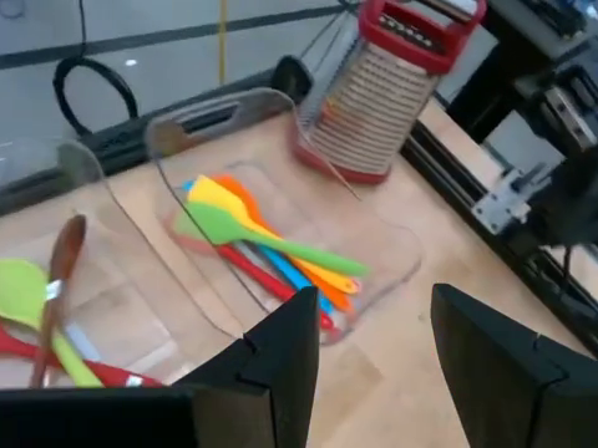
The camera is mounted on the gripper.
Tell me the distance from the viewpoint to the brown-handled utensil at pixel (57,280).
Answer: About 0.341m from the camera.
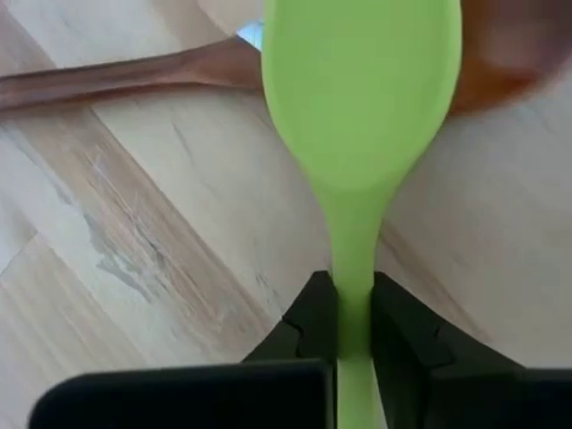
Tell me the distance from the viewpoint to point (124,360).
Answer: About 0.144m from the camera.
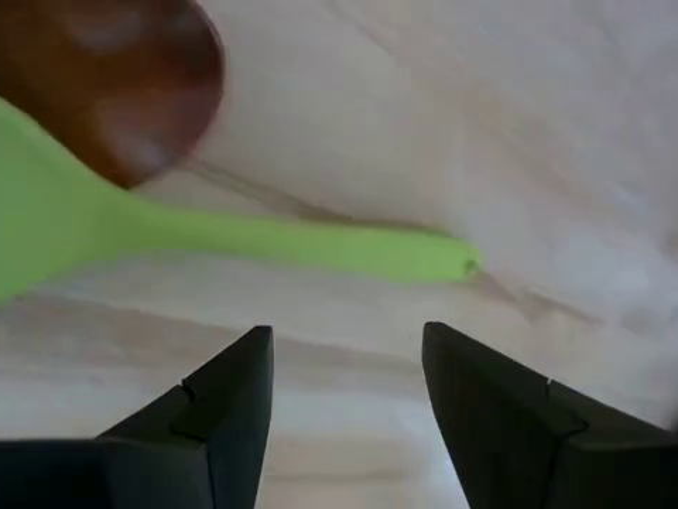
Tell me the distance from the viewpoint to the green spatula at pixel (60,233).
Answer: About 0.087m from the camera.
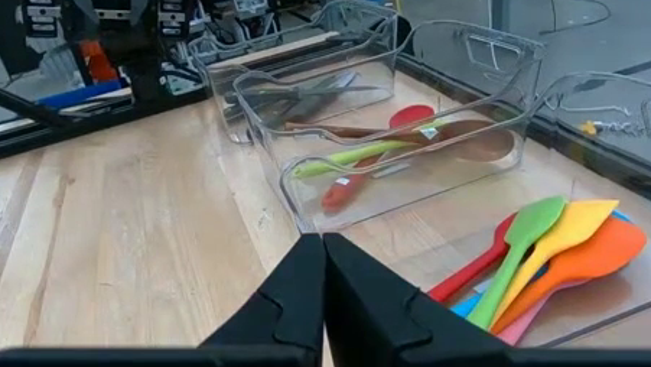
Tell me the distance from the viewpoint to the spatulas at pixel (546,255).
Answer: About 0.317m from the camera.
